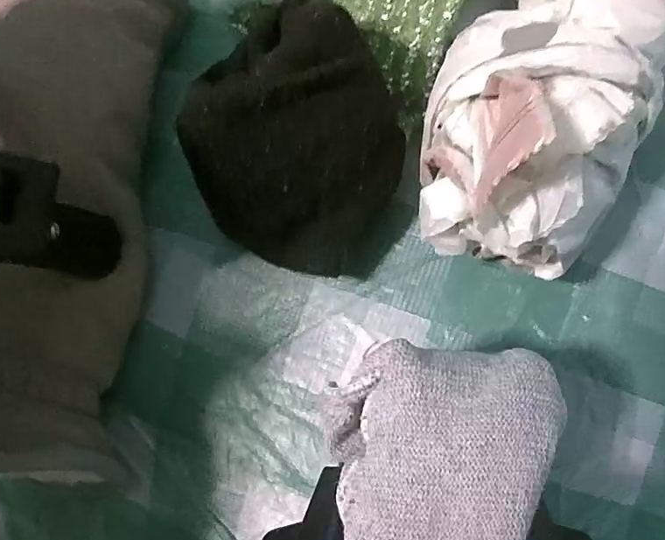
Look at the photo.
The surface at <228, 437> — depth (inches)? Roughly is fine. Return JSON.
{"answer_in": 6}
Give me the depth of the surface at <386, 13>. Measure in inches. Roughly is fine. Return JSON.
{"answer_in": 6}
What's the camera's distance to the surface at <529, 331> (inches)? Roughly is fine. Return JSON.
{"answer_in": 5}
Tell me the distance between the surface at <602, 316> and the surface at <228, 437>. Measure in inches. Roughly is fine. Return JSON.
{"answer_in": 4}
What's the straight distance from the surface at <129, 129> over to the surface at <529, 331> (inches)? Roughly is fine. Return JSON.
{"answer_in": 5}
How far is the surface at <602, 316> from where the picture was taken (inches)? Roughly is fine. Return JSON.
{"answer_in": 5}
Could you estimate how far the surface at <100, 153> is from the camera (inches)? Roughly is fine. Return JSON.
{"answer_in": 6}
